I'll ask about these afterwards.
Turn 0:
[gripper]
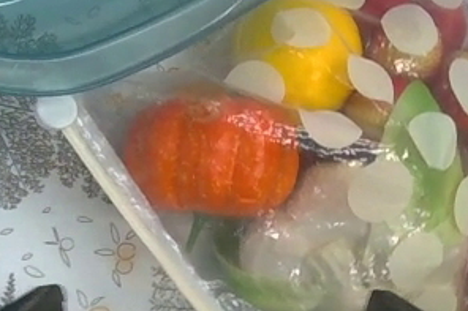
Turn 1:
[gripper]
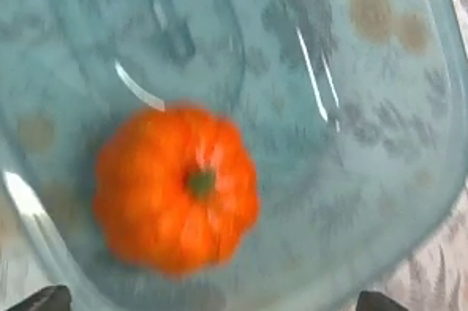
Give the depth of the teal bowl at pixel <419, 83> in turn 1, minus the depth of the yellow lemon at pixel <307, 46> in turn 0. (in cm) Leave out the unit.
14.7

